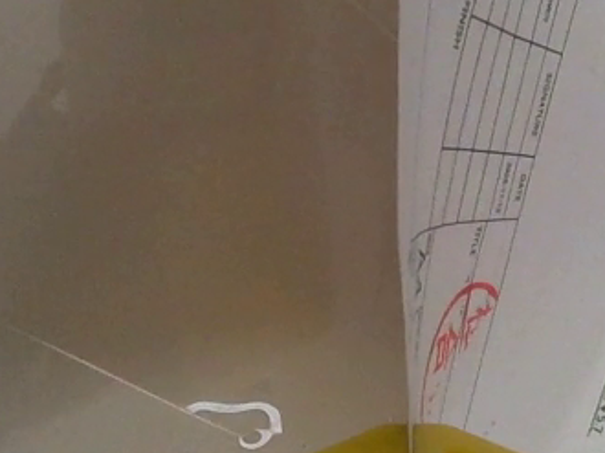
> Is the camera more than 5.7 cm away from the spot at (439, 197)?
yes
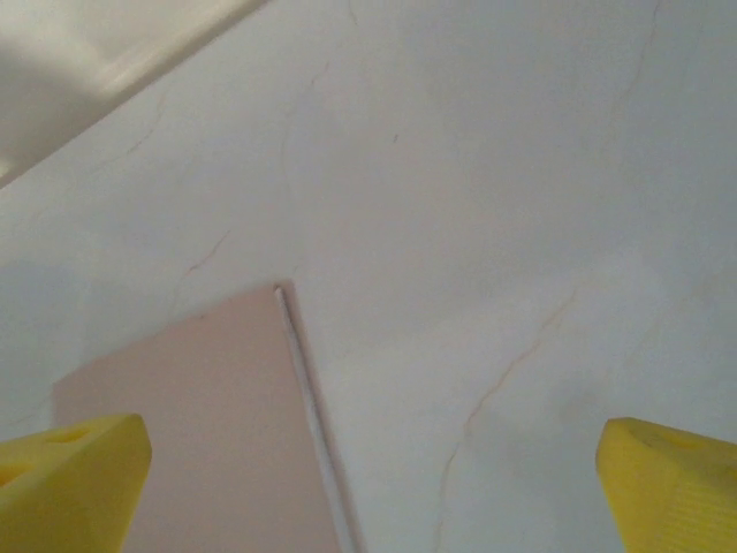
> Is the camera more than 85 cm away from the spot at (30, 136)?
no
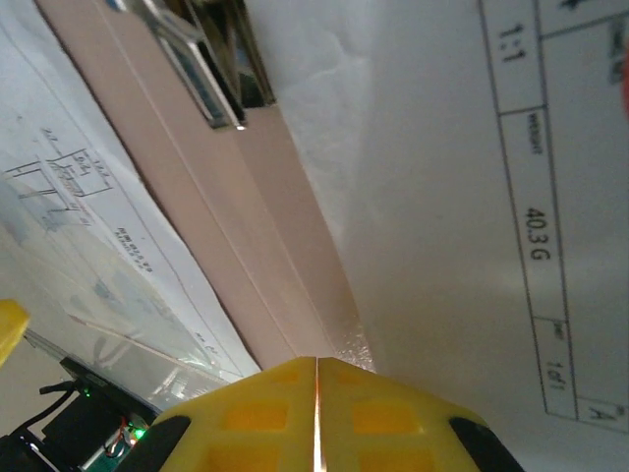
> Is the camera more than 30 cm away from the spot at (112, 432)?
yes
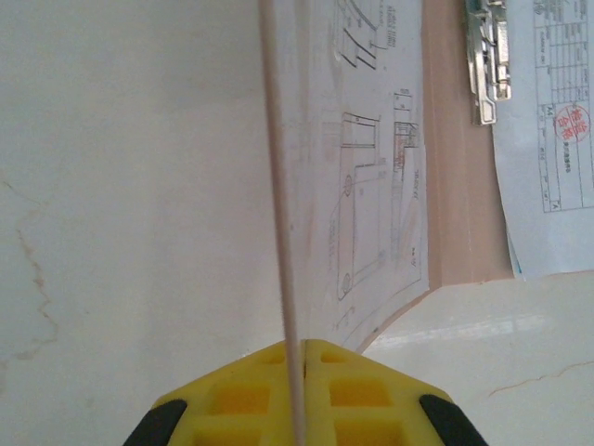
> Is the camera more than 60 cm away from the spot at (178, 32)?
no
